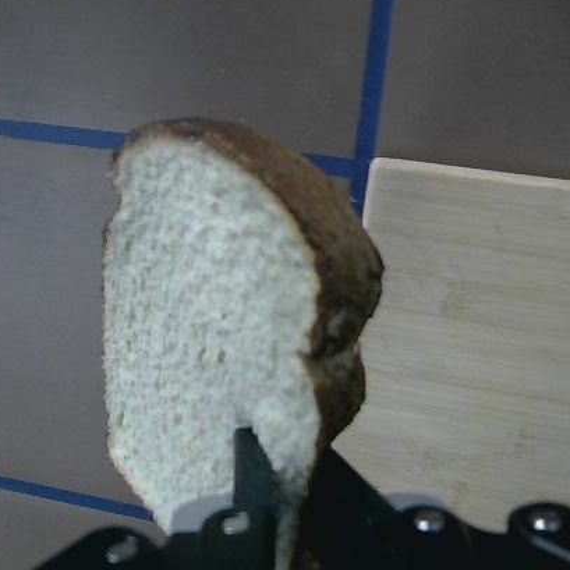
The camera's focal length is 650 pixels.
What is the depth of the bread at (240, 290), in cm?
15.5
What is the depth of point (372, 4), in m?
0.305
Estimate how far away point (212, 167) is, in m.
0.139
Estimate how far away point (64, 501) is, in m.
0.427
